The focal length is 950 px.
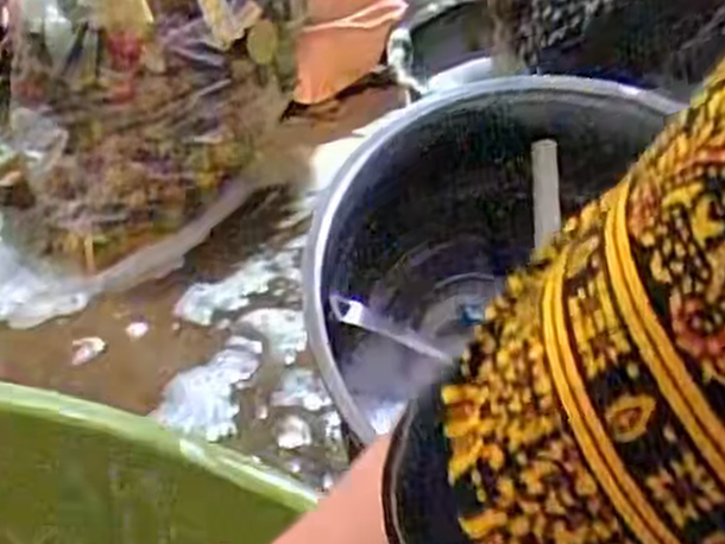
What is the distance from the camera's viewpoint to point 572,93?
0.788 metres

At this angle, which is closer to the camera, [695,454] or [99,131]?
[695,454]

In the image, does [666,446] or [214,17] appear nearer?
[666,446]

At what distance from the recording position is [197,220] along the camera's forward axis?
106.0 centimetres

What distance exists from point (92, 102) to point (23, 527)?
644mm

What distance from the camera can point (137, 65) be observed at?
989mm

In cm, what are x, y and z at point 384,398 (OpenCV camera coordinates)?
(1.6, 9.8, 74.6)

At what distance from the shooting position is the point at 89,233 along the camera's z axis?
1.005 meters

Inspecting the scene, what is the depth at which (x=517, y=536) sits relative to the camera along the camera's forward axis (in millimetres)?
195

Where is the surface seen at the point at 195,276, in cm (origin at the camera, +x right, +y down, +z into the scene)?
(-17.9, 0.4, 100.7)

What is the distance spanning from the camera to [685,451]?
181 mm

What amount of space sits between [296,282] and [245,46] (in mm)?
275

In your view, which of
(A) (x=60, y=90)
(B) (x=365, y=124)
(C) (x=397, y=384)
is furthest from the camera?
(B) (x=365, y=124)

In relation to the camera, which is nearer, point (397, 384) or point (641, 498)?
point (641, 498)

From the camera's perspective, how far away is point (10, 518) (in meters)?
0.464

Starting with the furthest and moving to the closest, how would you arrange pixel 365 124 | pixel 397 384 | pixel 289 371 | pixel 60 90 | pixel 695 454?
pixel 365 124
pixel 60 90
pixel 289 371
pixel 397 384
pixel 695 454

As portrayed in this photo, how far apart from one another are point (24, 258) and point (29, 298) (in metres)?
0.076

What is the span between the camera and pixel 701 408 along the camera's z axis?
0.179 metres

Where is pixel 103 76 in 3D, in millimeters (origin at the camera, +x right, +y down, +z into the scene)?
(-277, -211, 998)

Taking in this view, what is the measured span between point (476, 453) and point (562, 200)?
0.657 m

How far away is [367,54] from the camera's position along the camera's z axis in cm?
128.5

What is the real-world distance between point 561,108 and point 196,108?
414 mm
